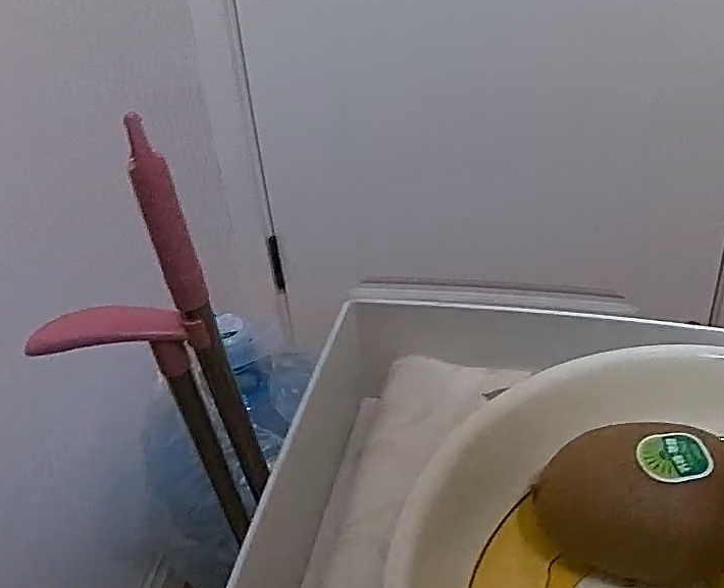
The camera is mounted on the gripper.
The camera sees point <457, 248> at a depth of 125 centimeters.
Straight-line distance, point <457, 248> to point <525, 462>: 104 centimeters.
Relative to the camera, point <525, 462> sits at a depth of 22 centimeters.
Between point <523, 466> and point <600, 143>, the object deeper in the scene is point <600, 143>.
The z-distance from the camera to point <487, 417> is 22 centimeters.
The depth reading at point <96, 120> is 89 centimeters.
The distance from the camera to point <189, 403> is 46 centimeters.
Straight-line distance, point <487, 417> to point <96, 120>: 80 centimeters.
